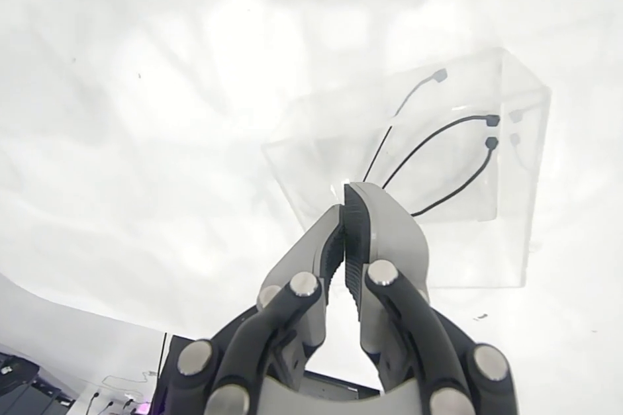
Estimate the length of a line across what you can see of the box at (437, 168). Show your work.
Physical span: about 13.5 cm
Edges: (272, 170), (539, 167)
Span in the image = sqrt((539 - 272)^2 + (170 - 167)^2) = 267 px
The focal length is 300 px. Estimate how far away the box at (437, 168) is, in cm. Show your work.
Distance = focal length * physical span / span in the image = 300 * 13.5 / 267 = 15.2 cm
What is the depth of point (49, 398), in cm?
371.0
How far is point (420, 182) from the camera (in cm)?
15.5
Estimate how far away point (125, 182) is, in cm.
19.3
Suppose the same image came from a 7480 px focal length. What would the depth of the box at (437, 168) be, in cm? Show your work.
Distance = focal length * physical span / span in the image = 7480 * 13.5 / 267 = 378.2 cm
